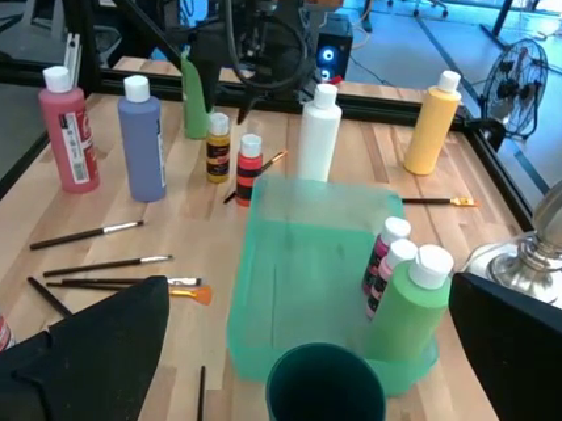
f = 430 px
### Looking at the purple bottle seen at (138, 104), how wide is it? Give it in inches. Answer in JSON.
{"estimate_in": 1.7}

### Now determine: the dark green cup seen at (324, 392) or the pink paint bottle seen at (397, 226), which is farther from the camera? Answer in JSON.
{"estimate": "pink paint bottle"}

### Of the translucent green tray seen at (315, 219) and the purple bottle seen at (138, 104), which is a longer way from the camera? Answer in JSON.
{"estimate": "translucent green tray"}

